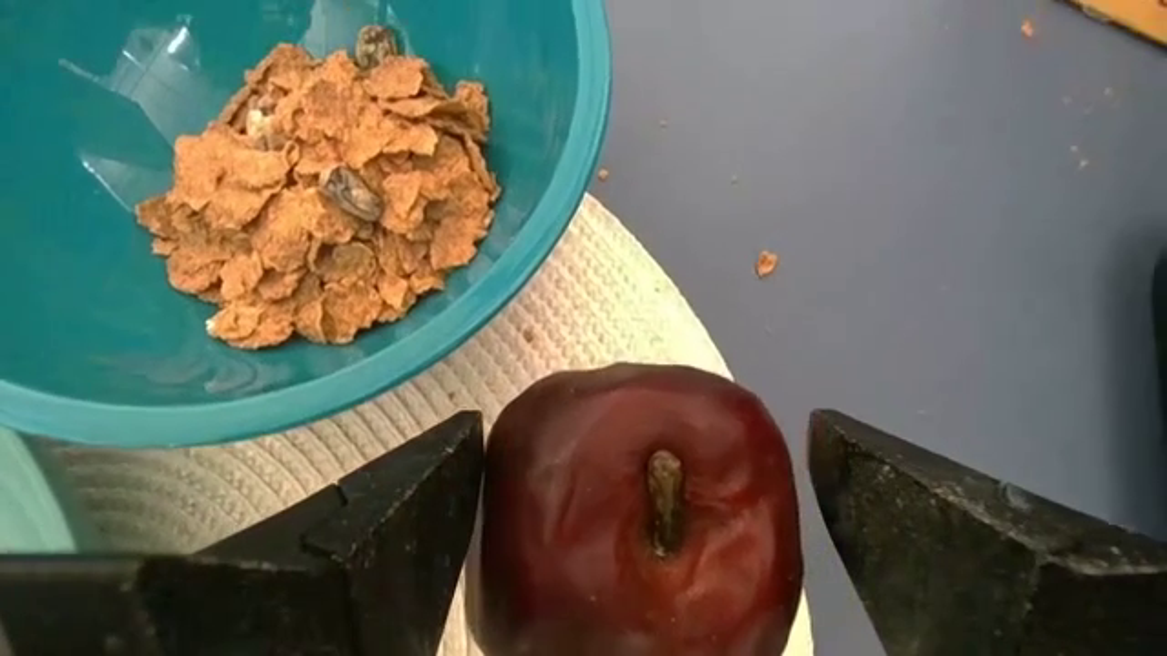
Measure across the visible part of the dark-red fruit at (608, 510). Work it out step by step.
Real span ≈ 5.2 cm
Edge pixels: (484, 510), (797, 510)
Span in pixels = 797 - 484 = 313 px
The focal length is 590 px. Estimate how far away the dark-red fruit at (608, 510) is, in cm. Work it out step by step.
Distance from the camera = focal length · real span / span in pixels = 590 · 5.2 / 313 = 9.8 cm
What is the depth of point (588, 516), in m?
0.089
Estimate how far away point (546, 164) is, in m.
0.129
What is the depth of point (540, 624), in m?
0.088
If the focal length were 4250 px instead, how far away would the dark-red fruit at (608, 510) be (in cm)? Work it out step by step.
Distance from the camera = focal length · real span / span in pixels = 4250 · 5.2 / 313 = 70.6 cm
